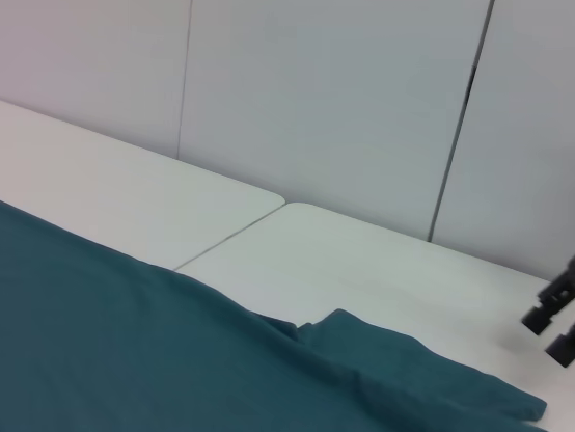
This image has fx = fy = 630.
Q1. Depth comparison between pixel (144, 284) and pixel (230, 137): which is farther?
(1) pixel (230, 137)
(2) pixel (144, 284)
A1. 1

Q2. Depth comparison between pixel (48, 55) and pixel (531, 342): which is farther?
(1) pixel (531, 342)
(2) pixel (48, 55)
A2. 2

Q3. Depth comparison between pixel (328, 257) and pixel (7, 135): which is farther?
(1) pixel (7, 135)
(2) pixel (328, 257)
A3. 1

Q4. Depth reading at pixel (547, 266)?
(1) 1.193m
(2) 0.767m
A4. 2

